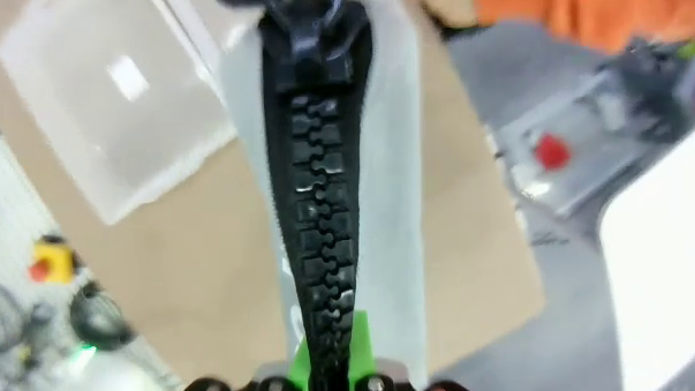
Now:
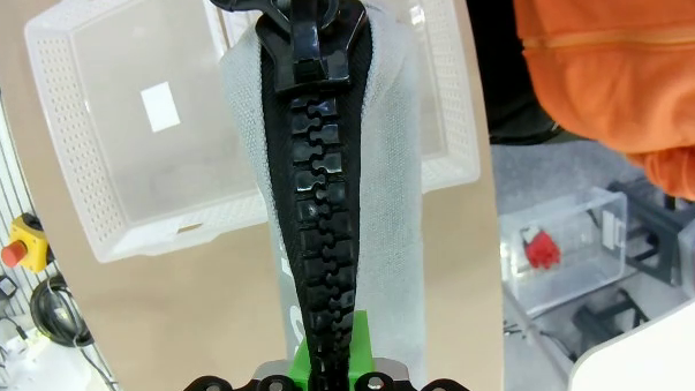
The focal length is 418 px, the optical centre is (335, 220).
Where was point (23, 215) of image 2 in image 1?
[43, 236]
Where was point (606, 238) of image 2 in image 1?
[608, 121]
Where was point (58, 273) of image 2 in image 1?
[89, 282]
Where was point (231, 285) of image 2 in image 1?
[235, 219]
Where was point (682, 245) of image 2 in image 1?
[679, 98]
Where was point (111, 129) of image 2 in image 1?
[93, 113]
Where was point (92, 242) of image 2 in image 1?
[98, 209]
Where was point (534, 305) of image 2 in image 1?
[560, 205]
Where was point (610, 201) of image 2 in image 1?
[599, 82]
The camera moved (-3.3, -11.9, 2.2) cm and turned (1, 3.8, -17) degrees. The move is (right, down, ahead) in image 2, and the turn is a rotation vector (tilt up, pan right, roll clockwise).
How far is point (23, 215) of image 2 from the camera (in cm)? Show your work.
Same point in image 1: (43, 236)
Lens distortion: too large to triangulate
Depth ≈ 59.5 cm
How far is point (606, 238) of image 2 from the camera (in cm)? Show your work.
Same point in image 1: (608, 121)
Lens distortion: too large to triangulate
Depth ≈ 144.9 cm
